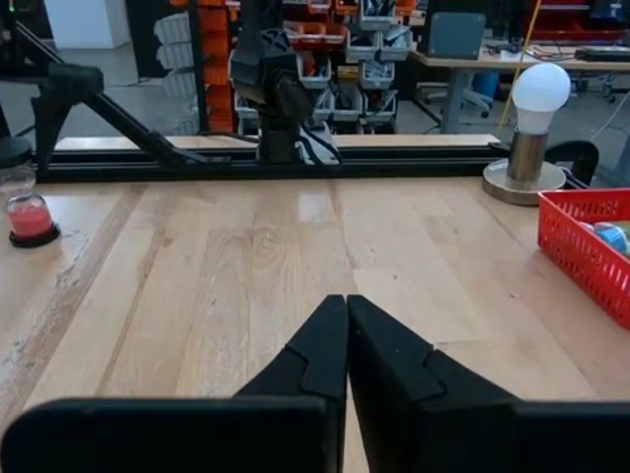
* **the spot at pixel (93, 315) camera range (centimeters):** 33.3
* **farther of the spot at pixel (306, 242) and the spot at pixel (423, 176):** spot at pixel (423, 176)
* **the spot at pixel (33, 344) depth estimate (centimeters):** 30.5
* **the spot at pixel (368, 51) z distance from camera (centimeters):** 198.9
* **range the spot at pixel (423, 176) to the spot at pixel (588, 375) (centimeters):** 34.6
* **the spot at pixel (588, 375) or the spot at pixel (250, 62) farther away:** spot at pixel (250, 62)
